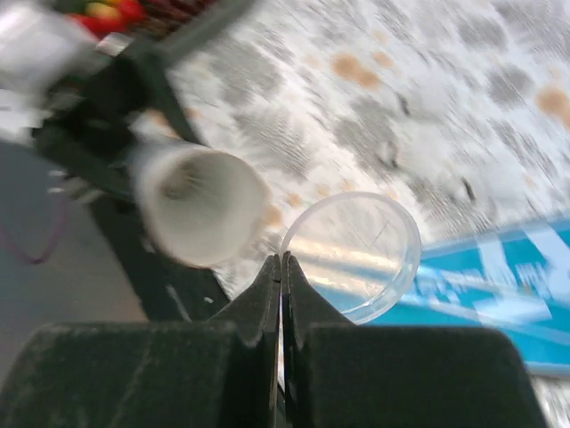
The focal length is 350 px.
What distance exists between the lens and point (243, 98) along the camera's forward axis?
55.5 cm

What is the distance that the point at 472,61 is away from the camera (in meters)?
0.505

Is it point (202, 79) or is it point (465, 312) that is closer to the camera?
point (465, 312)

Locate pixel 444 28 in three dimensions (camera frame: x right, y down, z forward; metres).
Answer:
(0.240, -0.284, 0.521)

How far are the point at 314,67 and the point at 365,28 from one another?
9.9 cm

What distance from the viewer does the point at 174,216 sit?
0.192 m

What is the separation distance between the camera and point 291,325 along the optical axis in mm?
77

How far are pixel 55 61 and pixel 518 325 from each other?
20.05 inches

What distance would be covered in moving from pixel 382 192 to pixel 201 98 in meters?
0.324

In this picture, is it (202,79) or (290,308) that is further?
(202,79)

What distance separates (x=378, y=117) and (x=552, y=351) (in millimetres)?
366

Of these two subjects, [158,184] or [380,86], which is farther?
[380,86]

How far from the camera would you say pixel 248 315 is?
0.084m

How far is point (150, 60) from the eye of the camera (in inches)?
9.41

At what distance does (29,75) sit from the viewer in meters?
0.177

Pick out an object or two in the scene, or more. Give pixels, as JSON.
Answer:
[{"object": "clear round cap", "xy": [352, 254]}]

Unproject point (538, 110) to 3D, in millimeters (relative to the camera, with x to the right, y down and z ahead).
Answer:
(349, -148, 477)

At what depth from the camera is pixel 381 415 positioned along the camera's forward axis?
30 mm
